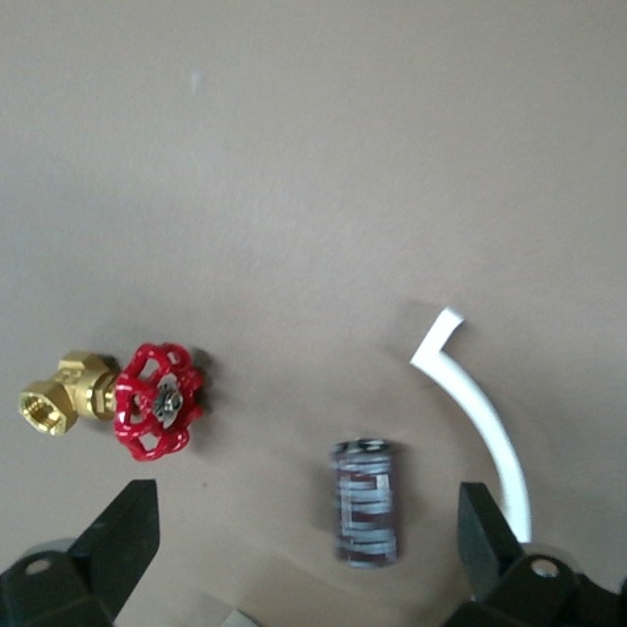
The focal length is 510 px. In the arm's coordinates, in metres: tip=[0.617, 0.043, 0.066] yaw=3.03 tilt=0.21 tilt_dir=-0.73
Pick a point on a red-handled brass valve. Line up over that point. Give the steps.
Red-handled brass valve: at (132, 402)
Going straight down, the gripper lands at: (337, 467)
Gap right in the image ~ -0.079 m
Gap up in the image ~ 0.030 m
Image right, in the arm's axes = (cos(yaw), sin(yaw)) = (cos(3.03), sin(3.03)) = (-0.994, 0.111)
Image up, in the arm's axes = (-sin(yaw), cos(yaw)) = (-0.111, -0.994)
Move = gap right * image right + gap up * image up = -0.079 * (-0.994, 0.111) + 0.030 * (-0.111, -0.994) = (0.075, -0.039) m
New position = tip + move = (0.617, 0.043) + (0.075, -0.039) = (0.692, 0.004) m
Distance to move = sqrt(0.075**2 + (-0.039)**2) = 0.085 m
Already lined up (within 0.02 m)? 0.085 >= 0.02, so no
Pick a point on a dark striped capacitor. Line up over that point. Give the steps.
Dark striped capacitor: at (365, 501)
Going straight down, the gripper lands at: (337, 467)
Gap right in the image ~ 0.012 m
Gap up in the image ~ -0.012 m
Image right, in the arm's axes = (cos(yaw), sin(yaw)) = (cos(3.03), sin(3.03)) = (-0.994, 0.111)
Image up, in the arm's axes = (-sin(yaw), cos(yaw)) = (-0.111, -0.994)
Move = gap right * image right + gap up * image up = 0.012 * (-0.994, 0.111) + (-0.012) * (-0.111, -0.994) = (-0.011, 0.013) m
New position = tip + move = (0.617, 0.043) + (-0.011, 0.013) = (0.606, 0.056) m
Distance to move = sqrt((-0.011)**2 + 0.013**2) = 0.017 m
Already lined up (within 0.02 m)? 0.017 < 0.02, so yes
